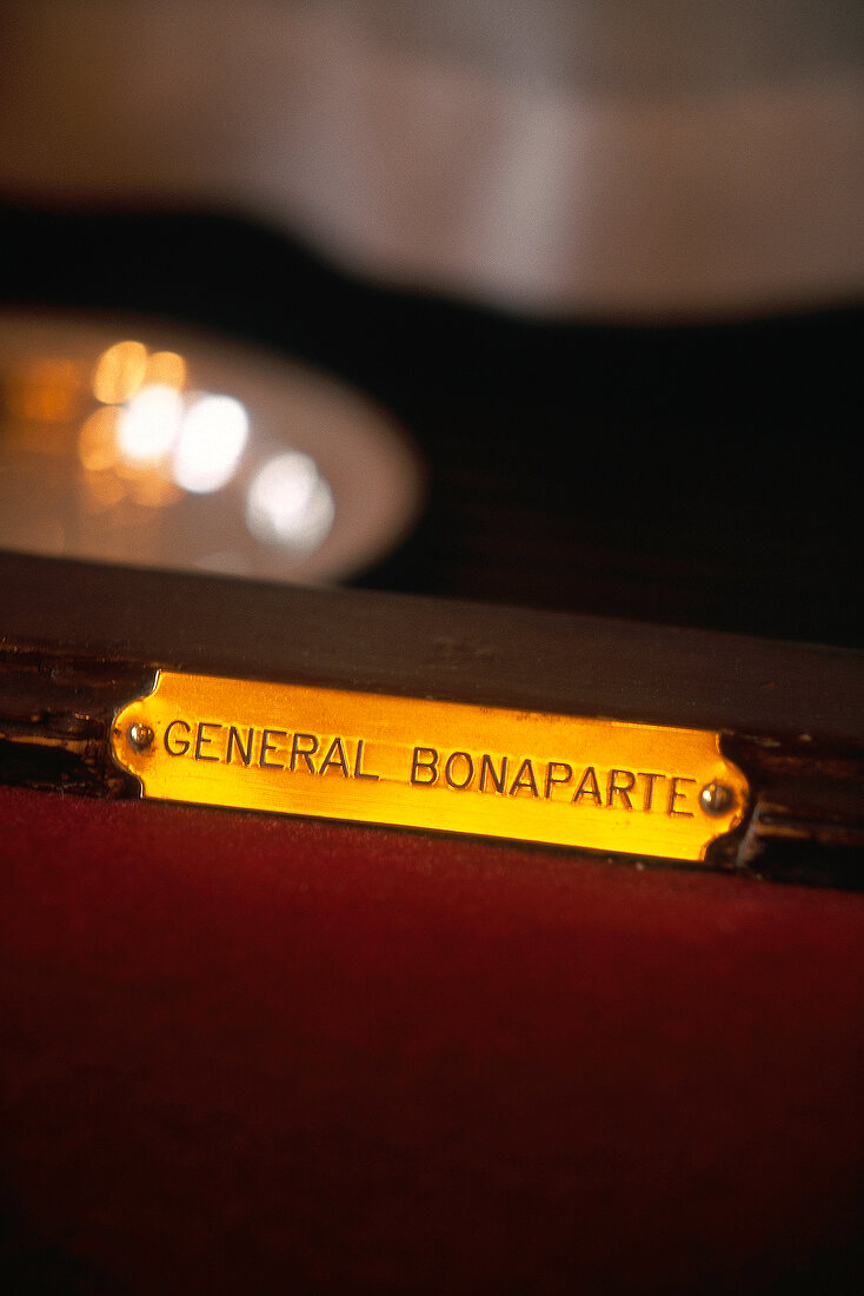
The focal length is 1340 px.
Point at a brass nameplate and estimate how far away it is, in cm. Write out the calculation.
Position in the image: (429, 764)
Edge pixels: (113, 733), (745, 800)
Size in pixels = √((745 − 113)² + (800 − 733)²) = 636 px
Physical size ≈ 7.4 cm
Depth = focal length × physical size / size in pixels = 1340 × 7.4 / 636 = 15.6 cm
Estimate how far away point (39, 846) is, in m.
0.16
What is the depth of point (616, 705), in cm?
15.6
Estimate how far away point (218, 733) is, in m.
0.16
